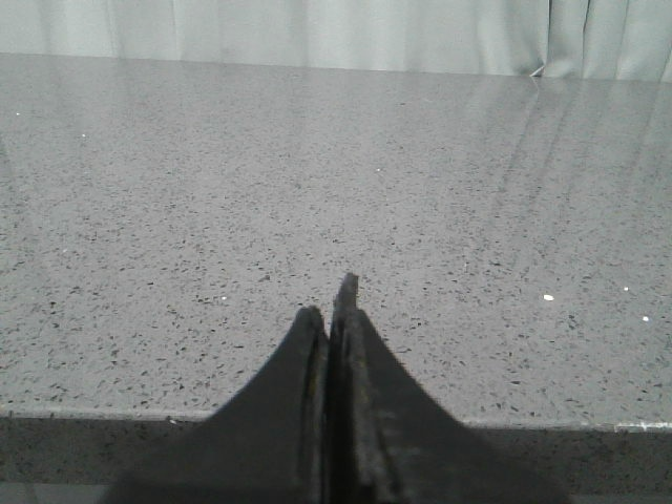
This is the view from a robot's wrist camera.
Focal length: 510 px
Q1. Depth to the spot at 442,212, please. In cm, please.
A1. 34.1

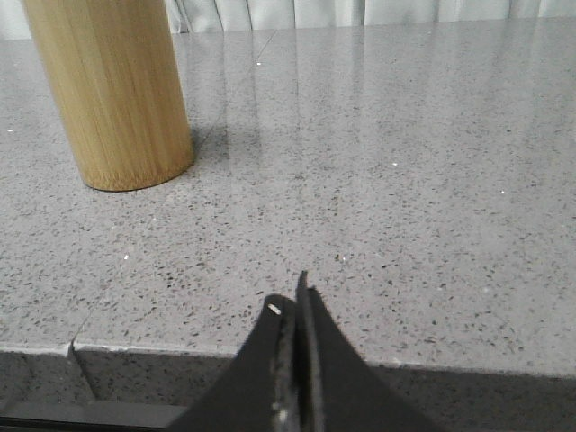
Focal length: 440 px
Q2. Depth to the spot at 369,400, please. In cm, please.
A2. 6.8

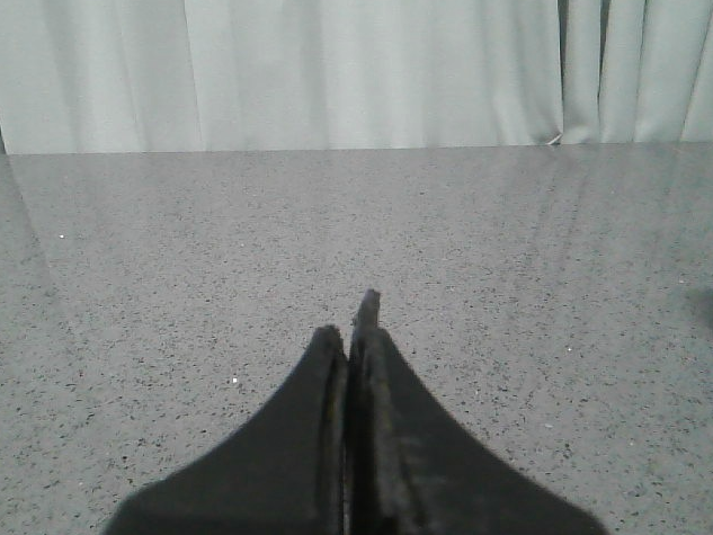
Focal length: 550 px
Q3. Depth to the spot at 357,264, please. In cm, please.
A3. 49.9

